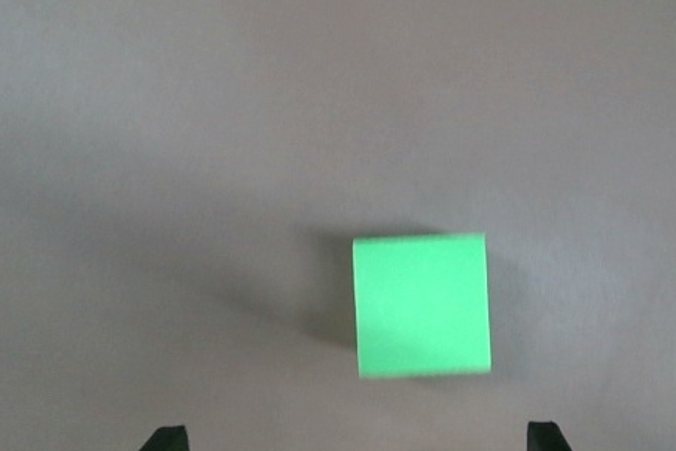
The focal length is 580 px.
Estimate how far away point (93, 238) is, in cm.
31.1
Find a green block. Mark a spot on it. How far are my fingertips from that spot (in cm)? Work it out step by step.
Where the fingertips would meet: pixel (358, 435), depth ≈ 16.4 cm
Green block: pixel (420, 293), depth ≈ 26.2 cm
Forward = object depth − fingertip depth = 26.2 − 16.4 = 9.8 cm
Right of the fingertips ≈ 2.2 cm
Down from the fingertips ≈ -2.9 cm
Distance = √(forward² + right² + down²) = √(9.8² + 2.2² + (-2.9)²) = 10.5 cm
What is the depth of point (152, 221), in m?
0.313
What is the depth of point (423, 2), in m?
0.324
